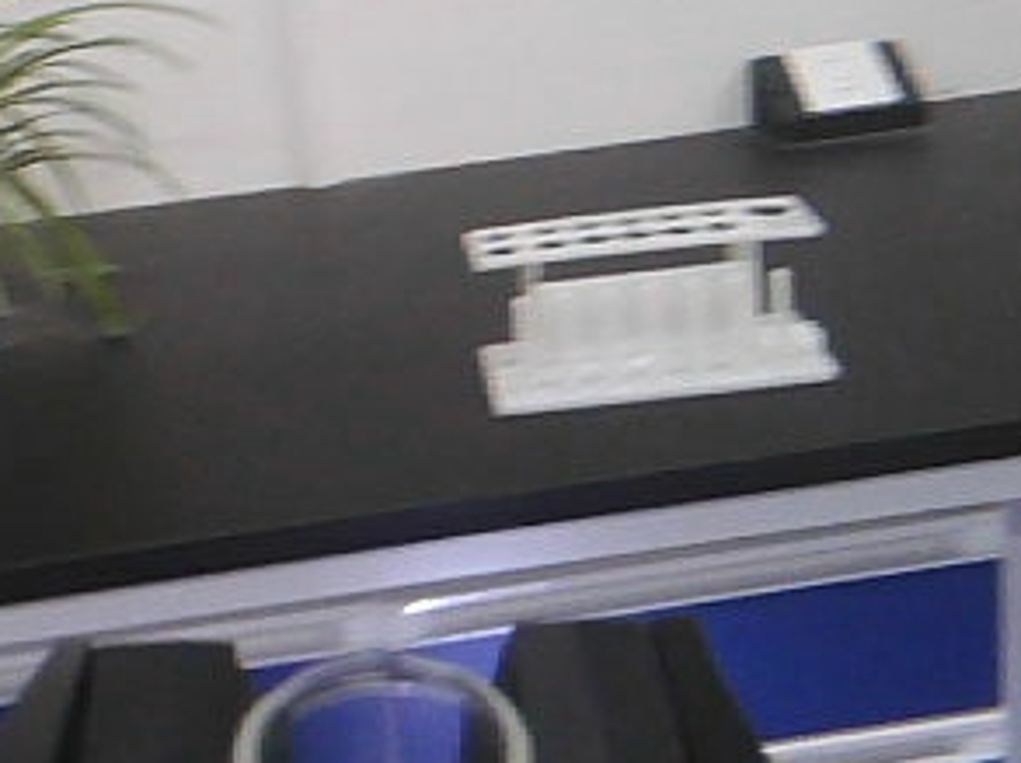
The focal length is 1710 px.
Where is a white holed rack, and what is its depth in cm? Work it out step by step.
Location: (702, 329)
Endpoints: (641, 212), (661, 395)
Apparent span = sqrt((661 - 641)**2 + (395 - 212)**2) = 184 px
Actual span ~ 12.1 cm
Distance = focal length * actual span / apparent span = 1710 * 12.1 / 184 = 112.5 cm
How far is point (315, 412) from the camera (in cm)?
112.2
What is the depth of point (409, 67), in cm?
164.1
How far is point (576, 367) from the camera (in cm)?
112.0
